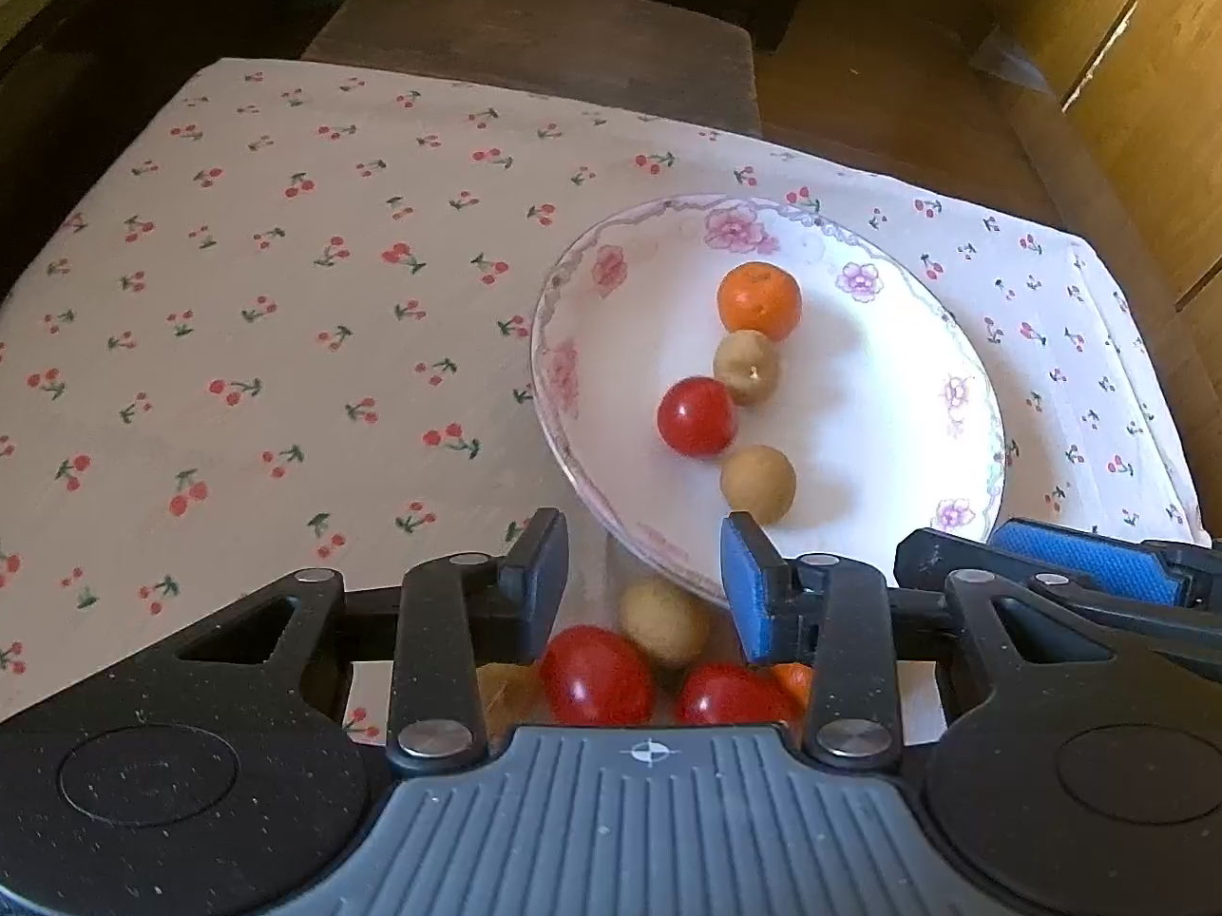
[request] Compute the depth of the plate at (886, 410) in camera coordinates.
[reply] Roughly 28.3 centimetres
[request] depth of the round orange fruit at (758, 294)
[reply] Roughly 26.9 centimetres
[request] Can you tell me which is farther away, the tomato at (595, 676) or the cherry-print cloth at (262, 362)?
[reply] The cherry-print cloth
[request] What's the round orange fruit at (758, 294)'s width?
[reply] Roughly 3.4 centimetres
